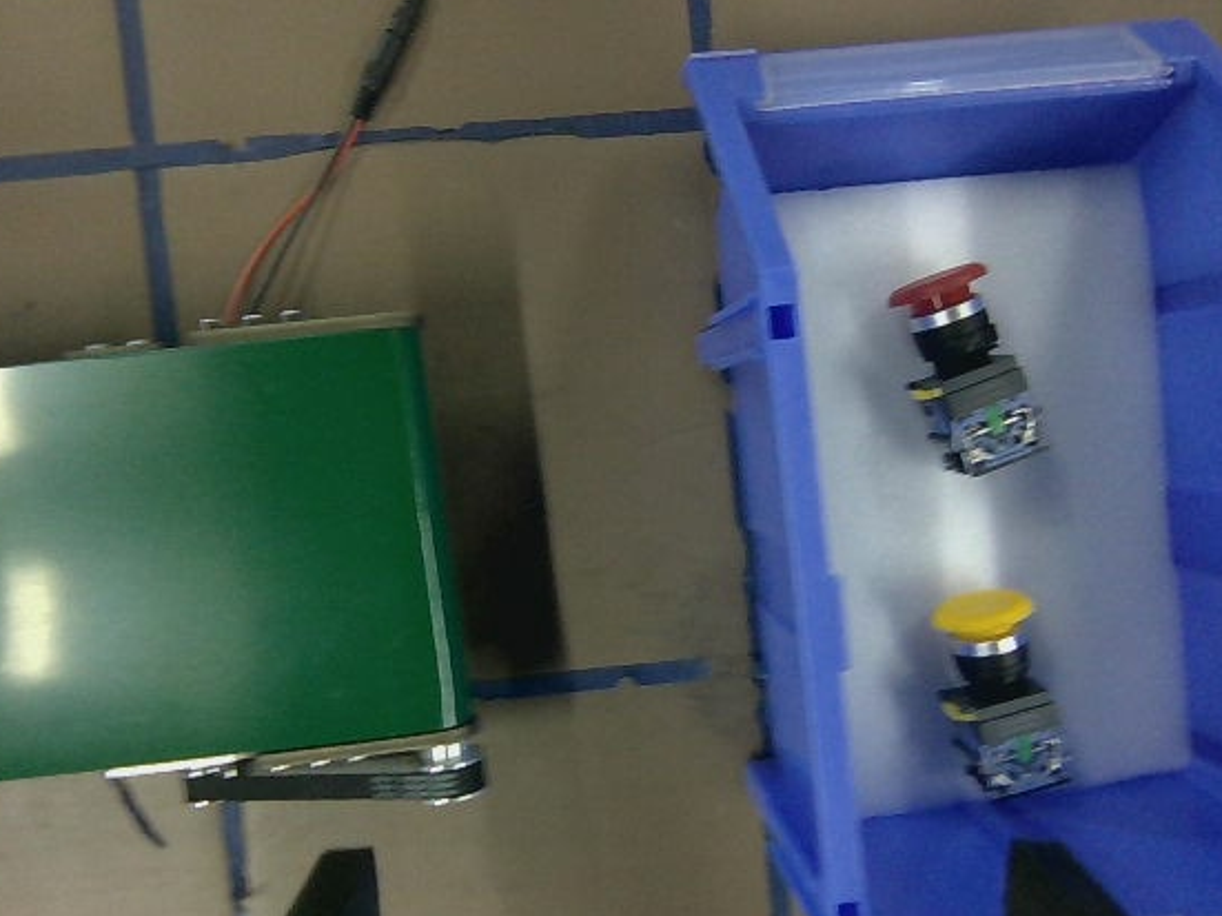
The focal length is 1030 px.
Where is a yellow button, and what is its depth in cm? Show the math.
Location: (992, 613)
Endpoints: (932, 616), (1027, 616)
Size in the image = 1027 - 932 = 95 px
Physical size: about 3.6 cm
Depth = focal length * physical size / size in the image = 1030 * 3.6 / 95 = 39.0 cm
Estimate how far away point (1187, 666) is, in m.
0.434
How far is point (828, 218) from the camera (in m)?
0.417
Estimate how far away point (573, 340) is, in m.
0.445
